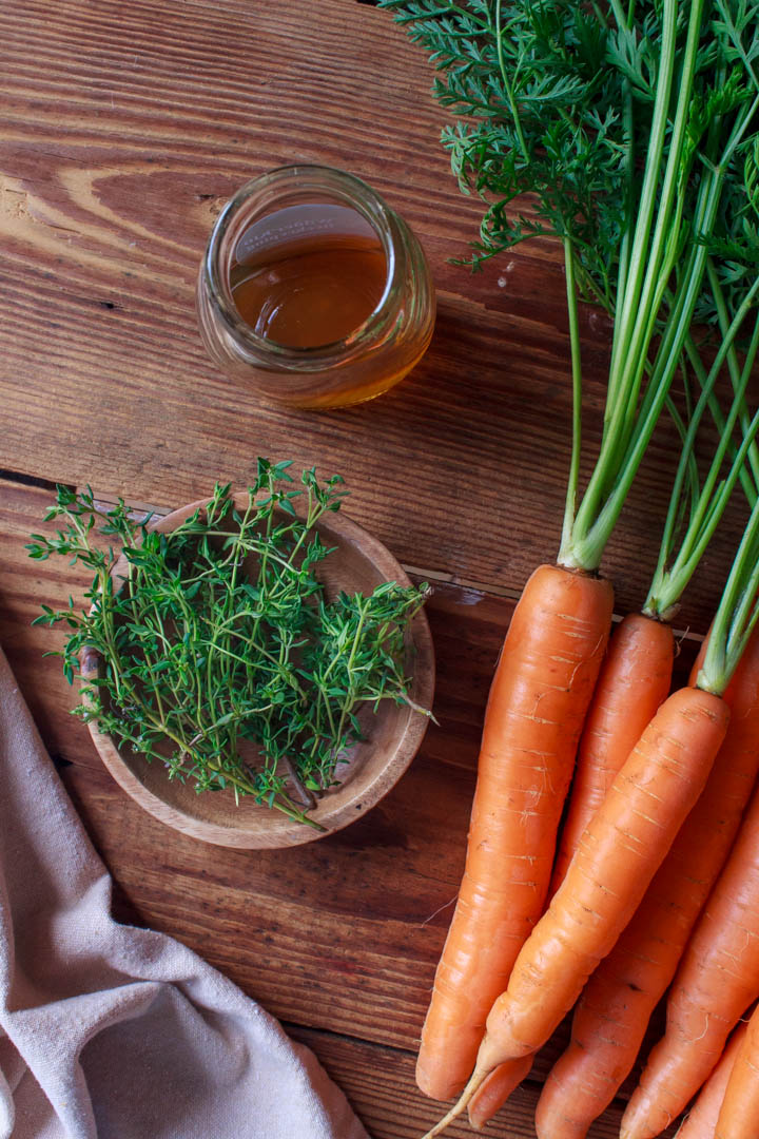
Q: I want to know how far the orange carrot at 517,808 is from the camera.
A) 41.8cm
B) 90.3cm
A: A
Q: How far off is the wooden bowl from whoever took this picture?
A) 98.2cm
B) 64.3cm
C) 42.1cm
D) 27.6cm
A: C
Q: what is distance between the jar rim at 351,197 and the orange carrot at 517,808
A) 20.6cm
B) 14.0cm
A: A
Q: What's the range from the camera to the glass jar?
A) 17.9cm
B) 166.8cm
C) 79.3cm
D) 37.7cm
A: D
